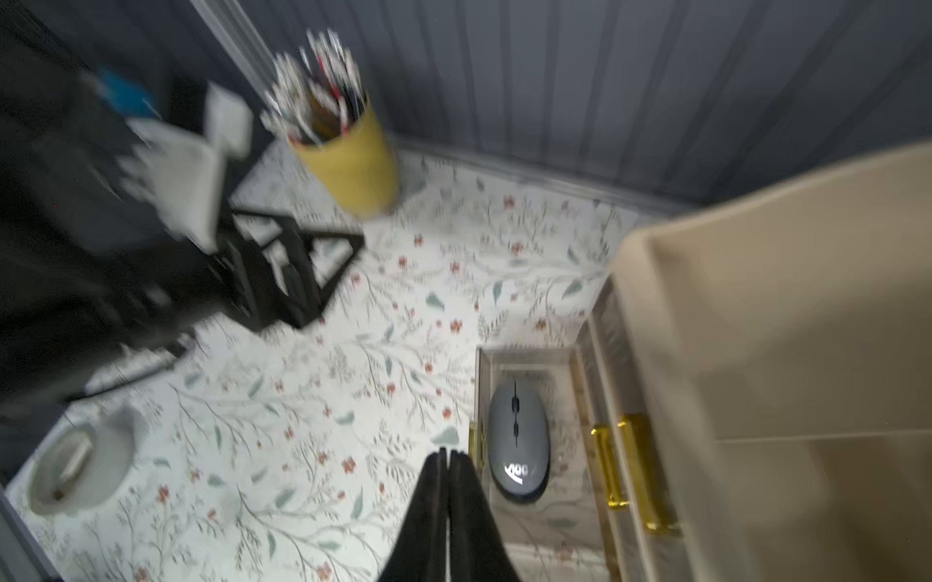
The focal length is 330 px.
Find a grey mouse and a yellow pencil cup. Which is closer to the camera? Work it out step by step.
Grey mouse: pixel (519, 435), depth ≈ 32.4 cm
Yellow pencil cup: pixel (354, 166), depth ≈ 41.1 cm
Depths: 32.4 < 41.1
Closer: grey mouse
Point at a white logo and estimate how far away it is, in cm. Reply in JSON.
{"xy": [516, 469], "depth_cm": 31.3}
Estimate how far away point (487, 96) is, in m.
0.459
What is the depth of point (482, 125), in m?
0.508
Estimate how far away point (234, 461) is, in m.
0.417
